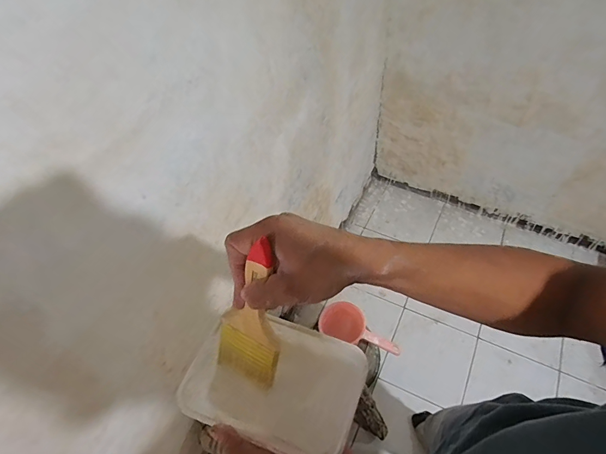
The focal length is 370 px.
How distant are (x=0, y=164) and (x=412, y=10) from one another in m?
1.225

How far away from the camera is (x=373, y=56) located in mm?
1247

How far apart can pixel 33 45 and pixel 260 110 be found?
16.69 inches

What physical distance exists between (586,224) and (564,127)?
50.7 cm

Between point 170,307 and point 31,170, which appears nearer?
point 31,170

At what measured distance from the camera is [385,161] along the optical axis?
1.724m

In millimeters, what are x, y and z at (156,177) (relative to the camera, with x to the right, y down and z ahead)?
(-224, -76, 604)

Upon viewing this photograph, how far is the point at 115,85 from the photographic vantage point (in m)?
0.495

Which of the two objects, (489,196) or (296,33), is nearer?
(296,33)

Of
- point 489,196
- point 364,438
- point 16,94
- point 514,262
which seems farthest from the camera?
point 489,196

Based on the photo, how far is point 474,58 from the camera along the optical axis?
124.4 cm

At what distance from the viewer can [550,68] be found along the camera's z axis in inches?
45.24

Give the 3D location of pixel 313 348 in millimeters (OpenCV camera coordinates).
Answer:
(13, 135, 416)

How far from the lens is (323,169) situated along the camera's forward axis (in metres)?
1.206

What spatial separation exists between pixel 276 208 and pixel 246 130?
0.290 metres

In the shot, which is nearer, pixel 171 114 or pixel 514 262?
pixel 514 262

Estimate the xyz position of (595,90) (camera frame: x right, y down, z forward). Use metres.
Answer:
(0.974, -0.455, 1.148)

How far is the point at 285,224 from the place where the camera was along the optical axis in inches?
12.47

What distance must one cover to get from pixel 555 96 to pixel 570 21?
27.0 cm

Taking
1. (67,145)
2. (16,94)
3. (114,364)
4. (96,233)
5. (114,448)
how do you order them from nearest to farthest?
(16,94)
(67,145)
(96,233)
(114,364)
(114,448)

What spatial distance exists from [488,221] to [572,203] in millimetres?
350

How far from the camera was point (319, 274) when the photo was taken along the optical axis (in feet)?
1.024

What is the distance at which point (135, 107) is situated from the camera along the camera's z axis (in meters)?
0.529
